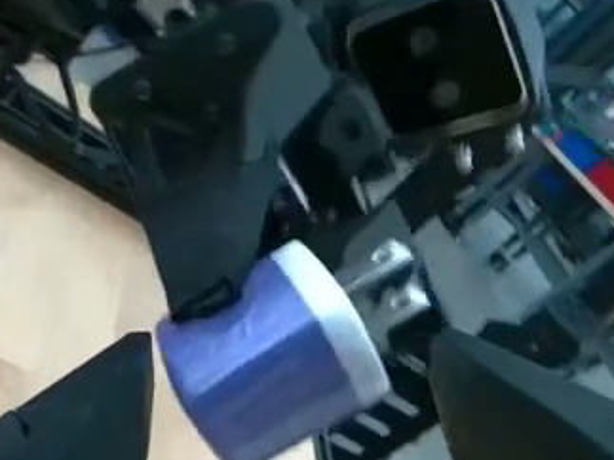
**What's the spatial distance between the surface at x=506, y=204 and the surface at x=314, y=69? A rough figure will do. Don't use digits.**
Four thousand seven hundred two millimetres.

**What is the Euclidean distance between the surface at x=419, y=124 and the surface at x=576, y=455? A rough figure will do. Don't use digits.**
One hundred forty-four millimetres.

**Does the surface at x=487, y=263 sit beyond the 2200 millimetres mark from the camera? Reply YES or NO.**
YES.

**Of the surface at x=419, y=124 and the surface at x=497, y=227, which one is farther from the camera?**
The surface at x=497, y=227.

**Give me the depth of the surface at x=576, y=455. A rough figure will do. Don't use digits.**
Seventy-two millimetres.

**Verify: the surface at x=314, y=69 has smaller depth from the camera than the surface at x=506, y=204. Reply YES or NO.**
YES.

